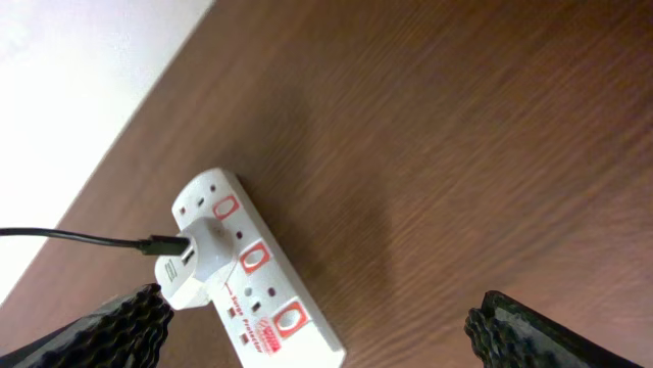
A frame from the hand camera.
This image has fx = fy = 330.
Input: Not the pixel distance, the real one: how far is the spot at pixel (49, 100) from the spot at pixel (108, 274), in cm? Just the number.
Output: 20.9
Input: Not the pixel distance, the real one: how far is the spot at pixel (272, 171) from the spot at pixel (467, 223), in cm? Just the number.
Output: 16.6
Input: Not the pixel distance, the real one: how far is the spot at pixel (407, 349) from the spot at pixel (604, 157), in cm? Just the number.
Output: 16.0
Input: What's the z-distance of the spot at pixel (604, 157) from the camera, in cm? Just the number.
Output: 18.2
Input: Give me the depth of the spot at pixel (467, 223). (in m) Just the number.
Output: 0.209
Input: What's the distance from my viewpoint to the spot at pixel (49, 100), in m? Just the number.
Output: 0.371
